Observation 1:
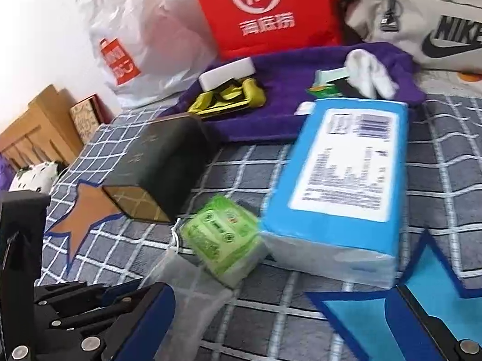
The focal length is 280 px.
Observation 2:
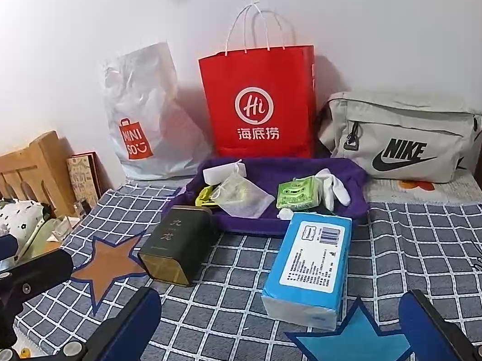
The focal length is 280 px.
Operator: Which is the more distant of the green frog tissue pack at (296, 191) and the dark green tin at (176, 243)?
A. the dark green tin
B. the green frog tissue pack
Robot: B. the green frog tissue pack
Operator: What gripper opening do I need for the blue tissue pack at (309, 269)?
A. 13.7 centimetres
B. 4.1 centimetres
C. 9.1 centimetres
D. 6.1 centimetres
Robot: C. 9.1 centimetres
